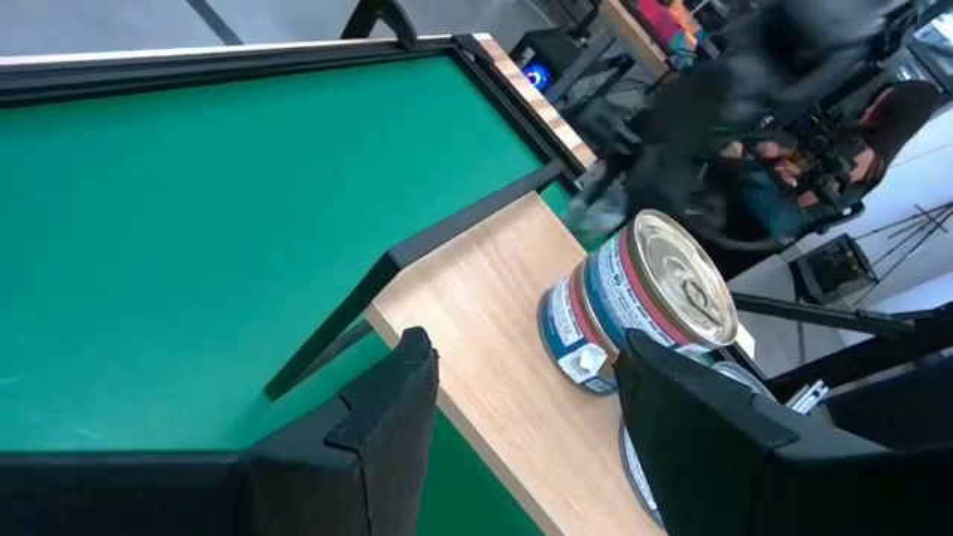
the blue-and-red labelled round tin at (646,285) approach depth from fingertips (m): 0.131
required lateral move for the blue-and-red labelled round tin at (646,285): right
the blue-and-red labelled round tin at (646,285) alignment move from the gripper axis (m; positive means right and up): 0.073, -0.034
